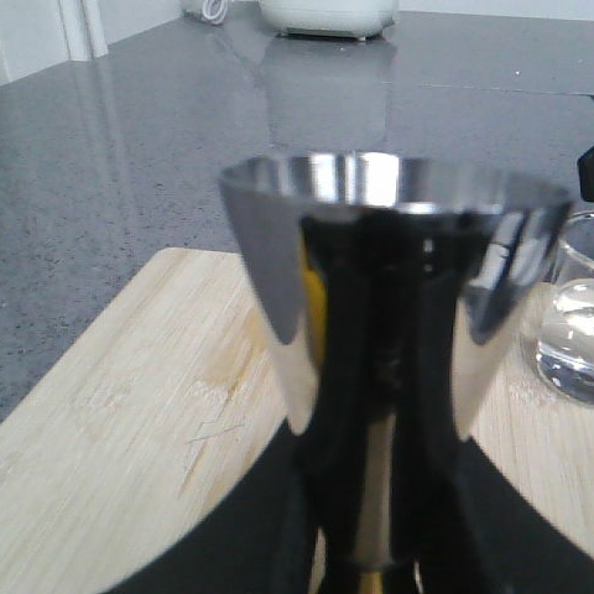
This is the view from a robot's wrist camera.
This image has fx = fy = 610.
To line the gripper up with the jigger at (392, 265) in its own frame, it must move 5 centimeters up.
